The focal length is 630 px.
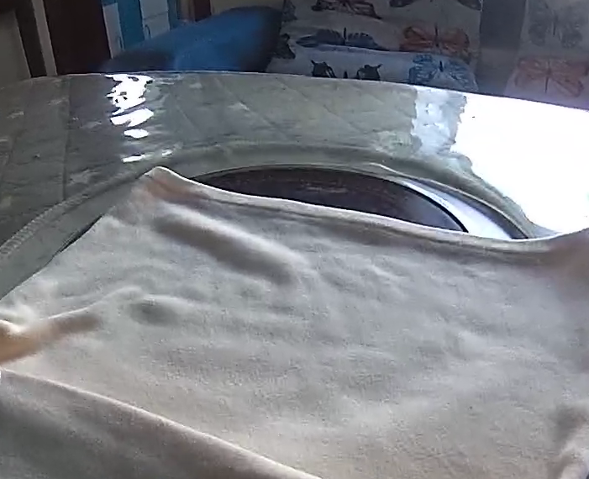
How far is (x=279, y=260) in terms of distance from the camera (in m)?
0.312

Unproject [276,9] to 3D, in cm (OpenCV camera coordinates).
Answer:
(-5.6, -77.2, 198.0)

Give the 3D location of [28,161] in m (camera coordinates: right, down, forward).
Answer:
(-0.222, -0.072, 0.490)

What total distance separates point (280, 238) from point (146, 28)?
3.480 meters

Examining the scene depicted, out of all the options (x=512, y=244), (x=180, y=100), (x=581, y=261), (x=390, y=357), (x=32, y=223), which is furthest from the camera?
(x=180, y=100)

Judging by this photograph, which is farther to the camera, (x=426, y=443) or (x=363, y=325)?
(x=363, y=325)

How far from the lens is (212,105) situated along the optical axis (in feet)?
1.867

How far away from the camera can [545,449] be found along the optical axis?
0.615 feet

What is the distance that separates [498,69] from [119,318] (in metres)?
1.679

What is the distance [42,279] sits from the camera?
309 mm

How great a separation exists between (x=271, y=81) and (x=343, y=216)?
12.92 inches

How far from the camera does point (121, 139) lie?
509 mm

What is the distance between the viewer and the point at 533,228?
0.335m

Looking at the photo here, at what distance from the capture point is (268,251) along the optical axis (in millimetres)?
319

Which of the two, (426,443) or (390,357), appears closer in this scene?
(426,443)

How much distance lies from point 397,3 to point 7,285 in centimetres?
165.8

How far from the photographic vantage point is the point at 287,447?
0.200m

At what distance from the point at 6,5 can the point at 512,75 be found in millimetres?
2200

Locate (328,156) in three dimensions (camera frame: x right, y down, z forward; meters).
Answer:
(0.024, -0.059, 0.439)

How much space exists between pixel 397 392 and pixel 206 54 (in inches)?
59.59

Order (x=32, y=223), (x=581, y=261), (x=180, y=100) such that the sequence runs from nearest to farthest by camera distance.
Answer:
(x=581, y=261), (x=32, y=223), (x=180, y=100)

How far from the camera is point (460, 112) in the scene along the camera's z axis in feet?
1.698

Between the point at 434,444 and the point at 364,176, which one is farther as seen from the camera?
the point at 364,176
